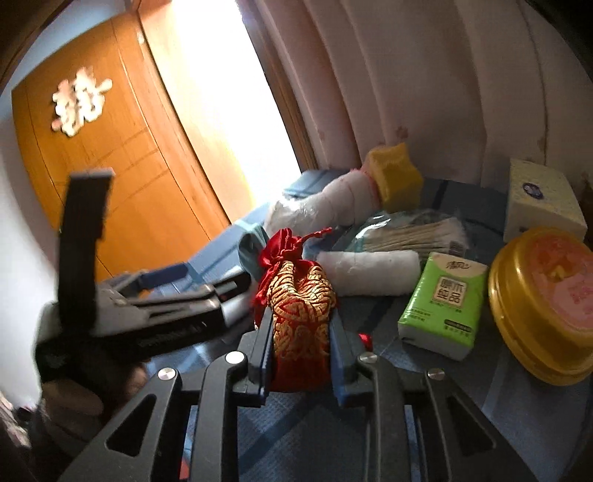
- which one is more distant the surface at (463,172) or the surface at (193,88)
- Of the surface at (463,172) and the surface at (193,88), the one farther from the camera is the surface at (193,88).
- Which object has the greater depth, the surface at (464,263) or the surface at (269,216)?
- For the surface at (464,263) versus the surface at (269,216), the deeper object is the surface at (269,216).
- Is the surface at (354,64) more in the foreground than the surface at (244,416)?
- Nope
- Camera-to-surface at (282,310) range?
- The surface at (282,310) has a depth from the camera of 10.0 centimetres.
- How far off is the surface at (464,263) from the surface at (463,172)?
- Between the surface at (463,172) and the surface at (464,263), the distance is 19.8 centimetres.
